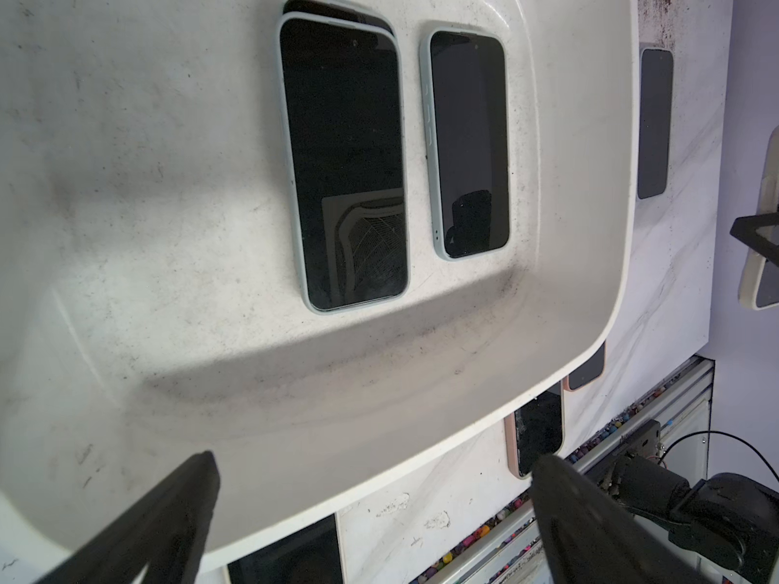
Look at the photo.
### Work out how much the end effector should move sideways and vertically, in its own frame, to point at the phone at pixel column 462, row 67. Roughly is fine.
right by 6 centimeters; up by 11 centimeters

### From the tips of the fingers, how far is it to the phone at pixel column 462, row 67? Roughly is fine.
approx 25 centimeters

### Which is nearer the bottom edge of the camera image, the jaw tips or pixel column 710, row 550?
pixel column 710, row 550

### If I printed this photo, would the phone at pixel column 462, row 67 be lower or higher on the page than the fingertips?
higher

